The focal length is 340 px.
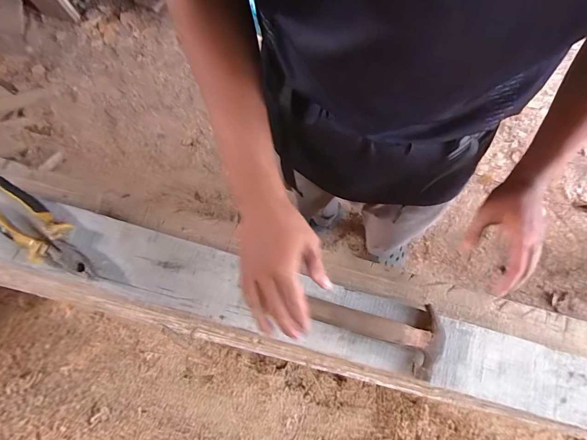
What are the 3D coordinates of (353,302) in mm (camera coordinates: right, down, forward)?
(89, 121, 490)

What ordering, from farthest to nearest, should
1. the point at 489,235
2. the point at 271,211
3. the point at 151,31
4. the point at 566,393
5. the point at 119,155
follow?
the point at 151,31 → the point at 119,155 → the point at 489,235 → the point at 566,393 → the point at 271,211

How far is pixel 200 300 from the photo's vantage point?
488mm

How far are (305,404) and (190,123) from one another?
1.285 meters

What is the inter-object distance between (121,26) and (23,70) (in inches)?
19.08

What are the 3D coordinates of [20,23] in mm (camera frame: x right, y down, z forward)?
(-1341, -976, 1845)

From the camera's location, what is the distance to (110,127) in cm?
157.6

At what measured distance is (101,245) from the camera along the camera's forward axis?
504 millimetres

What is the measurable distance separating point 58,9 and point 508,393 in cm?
237.3

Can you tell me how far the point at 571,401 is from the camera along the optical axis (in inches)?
17.79

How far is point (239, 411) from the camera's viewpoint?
61.0 cm

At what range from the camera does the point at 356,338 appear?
479 millimetres

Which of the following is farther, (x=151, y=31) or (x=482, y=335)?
(x=151, y=31)

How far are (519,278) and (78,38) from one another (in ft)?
6.988

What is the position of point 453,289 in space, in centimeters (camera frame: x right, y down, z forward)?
(26.8, 11.6, 54.3)

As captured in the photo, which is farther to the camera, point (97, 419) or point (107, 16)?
point (107, 16)

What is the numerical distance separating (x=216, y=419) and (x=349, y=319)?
32.6cm

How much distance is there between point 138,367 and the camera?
0.650 meters

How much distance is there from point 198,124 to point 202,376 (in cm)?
116.6

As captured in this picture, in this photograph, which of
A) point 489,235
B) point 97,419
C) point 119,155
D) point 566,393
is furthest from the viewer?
point 119,155

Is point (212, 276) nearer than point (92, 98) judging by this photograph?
Yes

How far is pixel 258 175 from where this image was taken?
403 mm

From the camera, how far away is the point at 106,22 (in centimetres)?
176.7
